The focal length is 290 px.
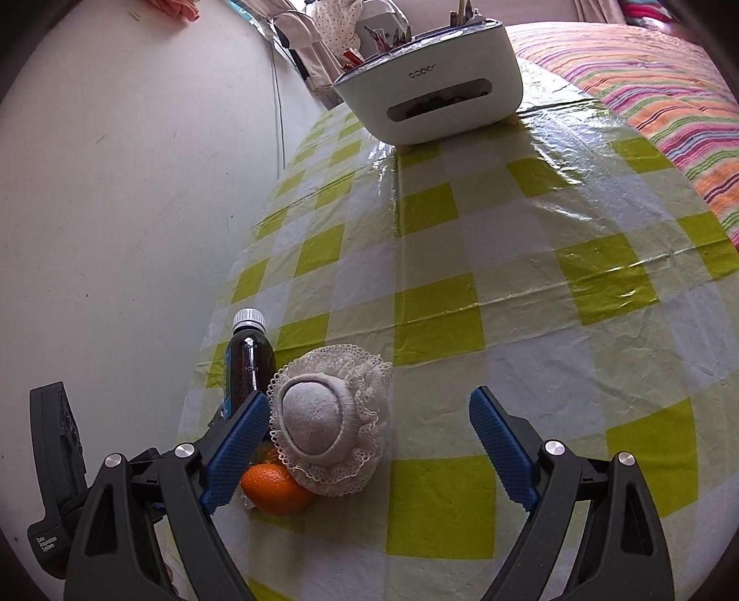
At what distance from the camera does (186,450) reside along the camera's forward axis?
0.067 m

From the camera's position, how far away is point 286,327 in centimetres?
24.6

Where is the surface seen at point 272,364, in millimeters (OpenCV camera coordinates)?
(-75, 38, 209)

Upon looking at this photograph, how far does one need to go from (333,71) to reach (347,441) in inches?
64.62

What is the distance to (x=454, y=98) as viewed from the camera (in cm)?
21.7

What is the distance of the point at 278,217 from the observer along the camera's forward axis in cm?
38.8

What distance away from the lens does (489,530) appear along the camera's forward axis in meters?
0.096

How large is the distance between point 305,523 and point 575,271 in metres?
0.227

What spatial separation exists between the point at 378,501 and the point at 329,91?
5.518 ft

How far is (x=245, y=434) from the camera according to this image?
9.0 cm

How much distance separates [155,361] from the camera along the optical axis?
0.423m

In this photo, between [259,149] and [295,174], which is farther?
[259,149]

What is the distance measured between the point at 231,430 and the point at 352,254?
0.191 meters

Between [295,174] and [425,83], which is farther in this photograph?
[295,174]

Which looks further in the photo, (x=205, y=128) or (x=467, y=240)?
(x=205, y=128)

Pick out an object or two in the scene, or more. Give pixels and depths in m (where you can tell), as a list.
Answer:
- bottle [247, 361]: 0.192 m
- striped bedspread [647, 83]
- white tissue box organiser [432, 93]: 0.216 m
- lace cuff [330, 416]

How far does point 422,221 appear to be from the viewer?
0.224 metres

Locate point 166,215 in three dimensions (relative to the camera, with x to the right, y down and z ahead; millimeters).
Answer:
(-442, -216, 476)
